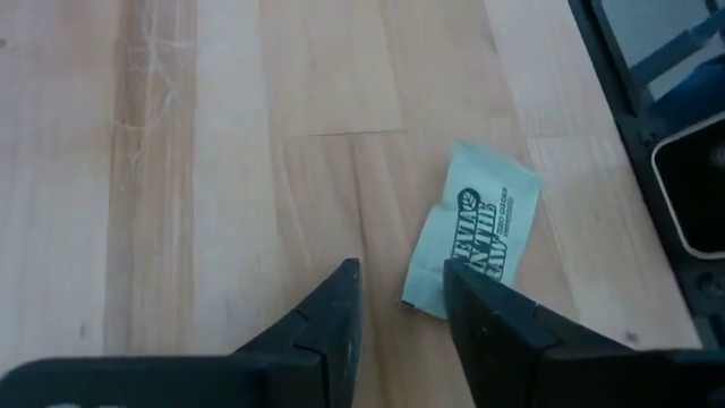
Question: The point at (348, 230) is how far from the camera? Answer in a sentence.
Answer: The camera is 100 mm from the point at (348, 230).

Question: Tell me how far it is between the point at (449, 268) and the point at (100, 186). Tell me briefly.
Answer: Estimated: 92 mm.

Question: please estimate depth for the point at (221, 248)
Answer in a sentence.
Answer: The camera is 92 mm from the point at (221, 248).

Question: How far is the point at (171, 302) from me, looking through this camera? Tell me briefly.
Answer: Depth: 87 mm.

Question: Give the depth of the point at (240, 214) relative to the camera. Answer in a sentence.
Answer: The depth is 95 mm.

